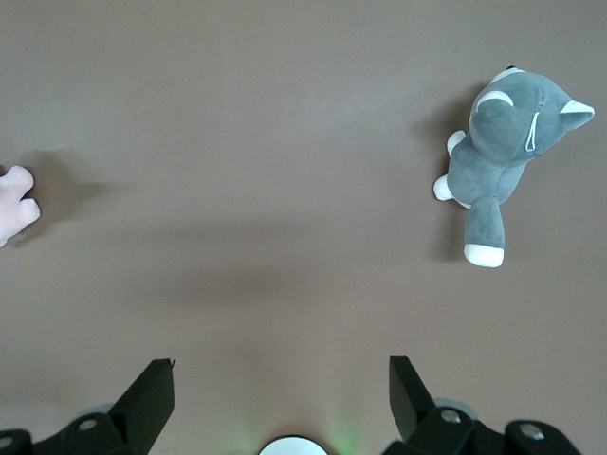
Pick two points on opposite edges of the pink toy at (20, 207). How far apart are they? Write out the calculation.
Actual size ≈ 10.4 cm
Edges: (20, 167), (20, 230)
Size in pixels = 230 - 167 = 63 px
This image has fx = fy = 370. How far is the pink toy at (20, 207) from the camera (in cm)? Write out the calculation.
Depth = focal length × actual size / size in pixels = 370 × 10.4 / 63 = 61.1 cm
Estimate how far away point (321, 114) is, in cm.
58.7
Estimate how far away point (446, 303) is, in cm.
64.2
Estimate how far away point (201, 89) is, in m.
0.583
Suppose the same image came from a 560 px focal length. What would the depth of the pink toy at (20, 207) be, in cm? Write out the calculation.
Depth = focal length × actual size / size in pixels = 560 × 10.4 / 63 = 92.4 cm
